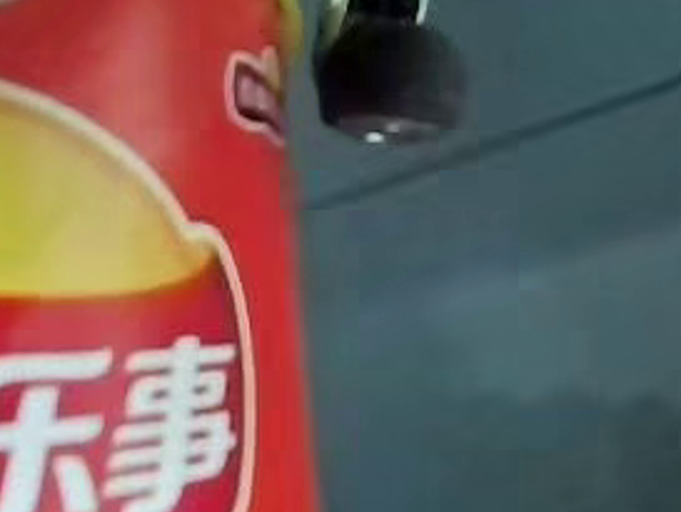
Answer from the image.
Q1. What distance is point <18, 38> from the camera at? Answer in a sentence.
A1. Along the camera's viewing axis, point <18, 38> is 5.6 centimeters out.

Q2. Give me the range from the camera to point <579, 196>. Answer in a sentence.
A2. Point <579, 196> appears at a camera distance of 27.1 centimeters.

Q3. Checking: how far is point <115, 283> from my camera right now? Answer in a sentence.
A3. The photo places point <115, 283> at a depth of 5.9 centimeters.

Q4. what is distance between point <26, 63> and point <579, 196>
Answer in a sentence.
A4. The actual distance between point <26, 63> and point <579, 196> is close to 23.5 centimeters.

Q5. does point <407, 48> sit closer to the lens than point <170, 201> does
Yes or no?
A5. No

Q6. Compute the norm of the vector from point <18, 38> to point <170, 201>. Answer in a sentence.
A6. Point <170, 201> lies at a distance from point <18, 38> of about 1.8 centimeters.

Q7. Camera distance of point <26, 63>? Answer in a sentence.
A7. The scene depth at point <26, 63> is 5.6 centimeters.

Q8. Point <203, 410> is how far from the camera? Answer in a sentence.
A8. The camera's distance to point <203, 410> comes out to 6.4 centimeters.

